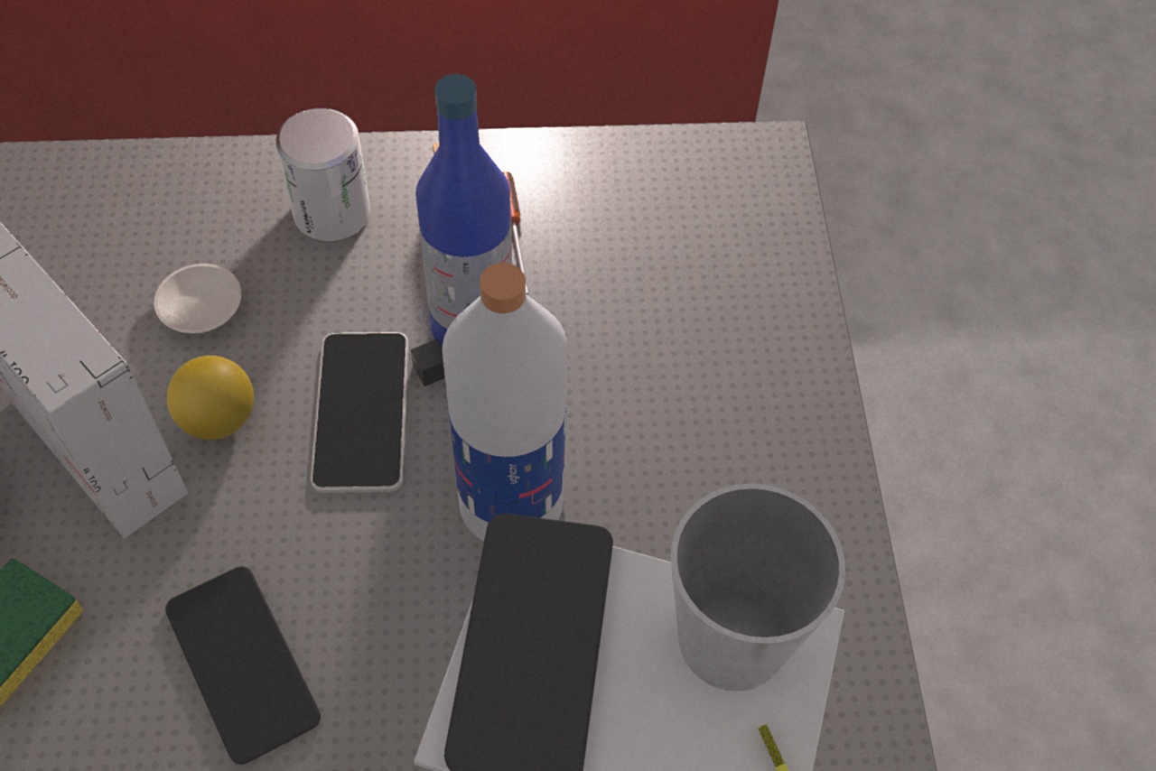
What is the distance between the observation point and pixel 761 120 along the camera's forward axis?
244.2cm

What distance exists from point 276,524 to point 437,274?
0.249 m

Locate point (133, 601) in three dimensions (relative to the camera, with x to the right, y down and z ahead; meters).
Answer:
(-0.359, 0.174, 1.083)

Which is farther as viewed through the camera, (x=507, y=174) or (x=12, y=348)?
(x=507, y=174)

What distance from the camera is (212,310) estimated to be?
1.233 m

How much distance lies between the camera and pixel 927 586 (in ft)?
6.423

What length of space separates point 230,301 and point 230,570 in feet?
0.890

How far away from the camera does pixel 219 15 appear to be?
151.2 centimetres

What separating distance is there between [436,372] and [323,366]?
4.02 inches

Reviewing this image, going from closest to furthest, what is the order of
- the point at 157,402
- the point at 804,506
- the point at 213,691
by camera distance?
1. the point at 804,506
2. the point at 213,691
3. the point at 157,402

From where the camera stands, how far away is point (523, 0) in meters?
1.519

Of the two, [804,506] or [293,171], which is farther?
[293,171]

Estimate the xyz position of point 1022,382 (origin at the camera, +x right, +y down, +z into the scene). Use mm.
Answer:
(712, -5, 2152)

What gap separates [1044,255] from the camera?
2.291 meters

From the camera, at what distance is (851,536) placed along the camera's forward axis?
1130 millimetres

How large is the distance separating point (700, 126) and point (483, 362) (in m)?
0.562

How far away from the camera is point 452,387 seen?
944 mm
